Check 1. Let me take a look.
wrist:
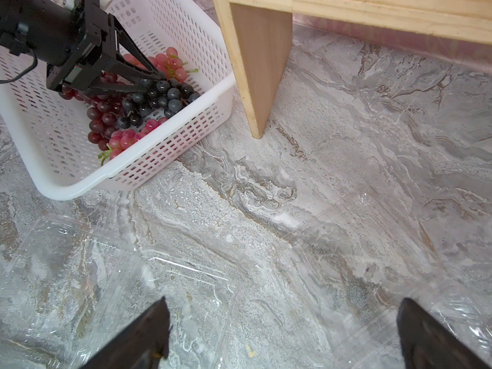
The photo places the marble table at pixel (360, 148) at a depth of 13.2 inches.
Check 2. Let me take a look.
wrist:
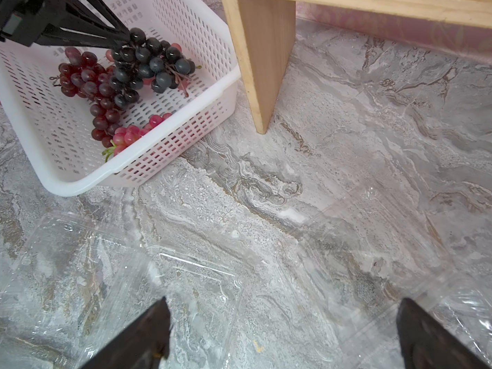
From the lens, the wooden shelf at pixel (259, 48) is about 10.1 inches away.
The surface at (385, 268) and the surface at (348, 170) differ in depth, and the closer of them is the surface at (385, 268).
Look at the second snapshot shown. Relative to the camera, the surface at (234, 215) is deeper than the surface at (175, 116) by 2.5 inches.
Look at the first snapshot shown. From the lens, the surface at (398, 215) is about 11.6 inches away.
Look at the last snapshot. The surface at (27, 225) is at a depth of 15.2 inches.
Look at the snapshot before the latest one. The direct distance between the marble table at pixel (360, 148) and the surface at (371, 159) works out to 0.9 inches.
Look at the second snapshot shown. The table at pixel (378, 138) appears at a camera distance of 12.9 inches.
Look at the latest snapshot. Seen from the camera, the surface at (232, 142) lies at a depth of 14.6 inches.
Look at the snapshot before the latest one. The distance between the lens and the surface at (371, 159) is 12.8 inches.
